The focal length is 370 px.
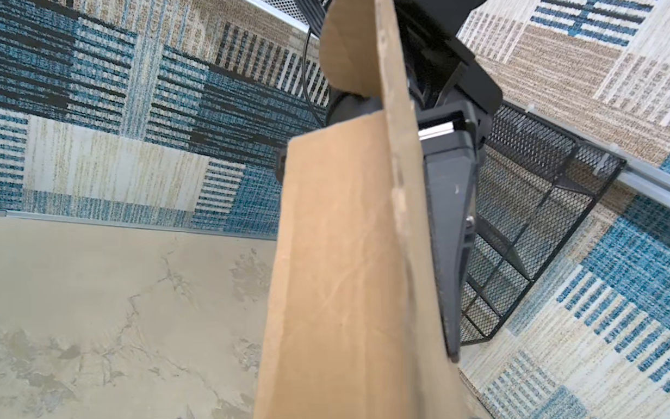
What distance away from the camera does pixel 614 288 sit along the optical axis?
1.671ft

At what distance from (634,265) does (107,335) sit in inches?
25.96

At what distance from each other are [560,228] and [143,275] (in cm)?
57.5

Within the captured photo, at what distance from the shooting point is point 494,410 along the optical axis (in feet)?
1.953

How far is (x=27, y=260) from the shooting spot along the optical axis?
0.422 meters

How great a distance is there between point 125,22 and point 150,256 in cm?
30.1

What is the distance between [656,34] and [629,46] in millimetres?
28

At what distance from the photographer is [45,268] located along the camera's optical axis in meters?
0.426

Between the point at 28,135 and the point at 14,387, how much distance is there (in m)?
0.349

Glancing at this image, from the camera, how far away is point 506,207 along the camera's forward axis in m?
0.625

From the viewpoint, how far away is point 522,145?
570 millimetres

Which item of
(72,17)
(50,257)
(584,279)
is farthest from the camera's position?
(584,279)

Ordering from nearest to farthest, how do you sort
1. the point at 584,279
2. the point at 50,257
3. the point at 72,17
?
the point at 50,257, the point at 72,17, the point at 584,279

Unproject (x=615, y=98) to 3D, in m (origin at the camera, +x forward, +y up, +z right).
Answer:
(0.530, 0.140, 0.384)

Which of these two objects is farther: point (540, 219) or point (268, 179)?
point (268, 179)

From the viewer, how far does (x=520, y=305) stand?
23.52 inches

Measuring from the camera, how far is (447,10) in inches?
8.26

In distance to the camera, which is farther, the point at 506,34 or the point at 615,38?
the point at 506,34

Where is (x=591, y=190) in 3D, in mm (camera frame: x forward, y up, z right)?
(492, 20, 332)

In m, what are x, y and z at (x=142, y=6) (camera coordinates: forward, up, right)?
(0.505, 0.254, -0.261)

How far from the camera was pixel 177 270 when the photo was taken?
52.6 centimetres

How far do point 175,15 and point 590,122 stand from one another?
60.7cm
